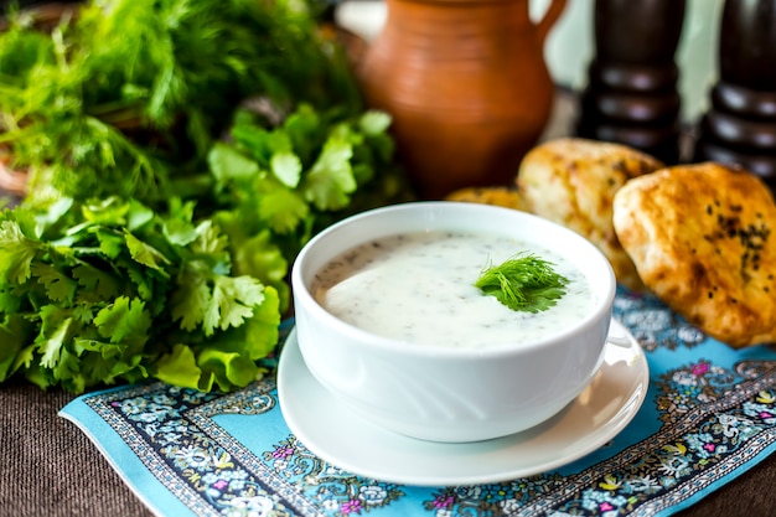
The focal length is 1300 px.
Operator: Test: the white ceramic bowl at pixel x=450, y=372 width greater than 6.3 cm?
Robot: yes
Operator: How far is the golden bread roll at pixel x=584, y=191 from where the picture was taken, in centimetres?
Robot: 66.4 cm
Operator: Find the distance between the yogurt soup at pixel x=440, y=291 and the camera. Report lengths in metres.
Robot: 0.552 m
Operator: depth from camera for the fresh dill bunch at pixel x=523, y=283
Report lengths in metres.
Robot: 0.545 m
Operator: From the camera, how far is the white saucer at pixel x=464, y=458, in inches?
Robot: 20.2 in
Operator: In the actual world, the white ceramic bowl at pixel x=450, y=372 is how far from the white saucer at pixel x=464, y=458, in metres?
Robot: 0.042 m
